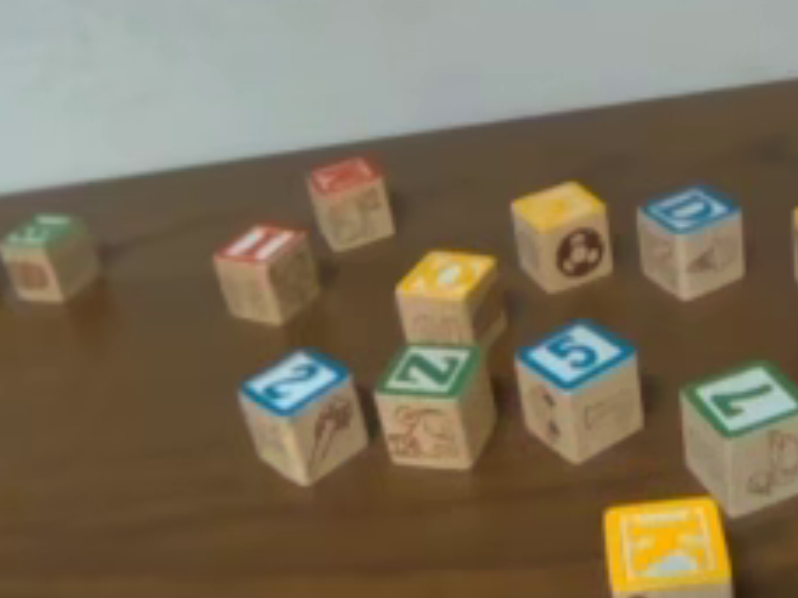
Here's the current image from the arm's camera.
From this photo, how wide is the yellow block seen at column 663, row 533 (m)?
0.030
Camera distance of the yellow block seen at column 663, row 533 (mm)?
299
